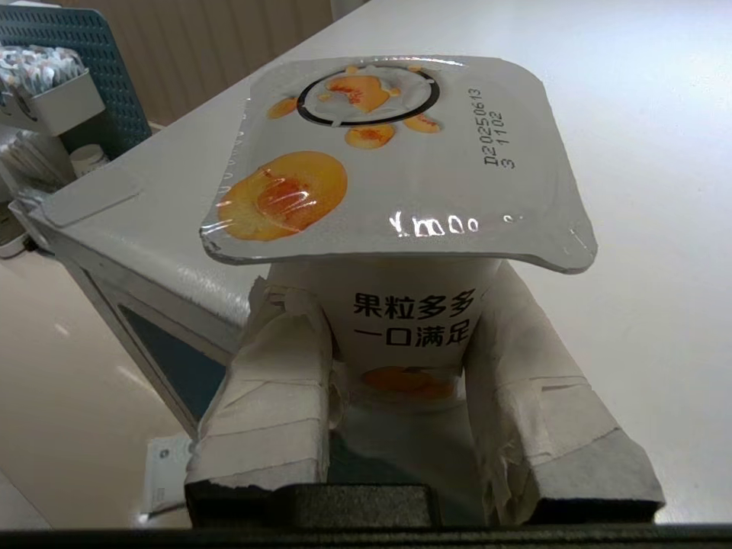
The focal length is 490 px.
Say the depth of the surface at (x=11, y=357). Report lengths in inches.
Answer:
30.2 in.
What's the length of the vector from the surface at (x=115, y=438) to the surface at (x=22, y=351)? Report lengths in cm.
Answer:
27.4 cm.
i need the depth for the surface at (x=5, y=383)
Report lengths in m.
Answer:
0.731 m.
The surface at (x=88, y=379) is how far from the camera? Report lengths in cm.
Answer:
71.5 cm.
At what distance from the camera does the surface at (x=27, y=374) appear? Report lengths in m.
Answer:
0.737 m.
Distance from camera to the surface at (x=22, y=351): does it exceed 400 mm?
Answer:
Yes.
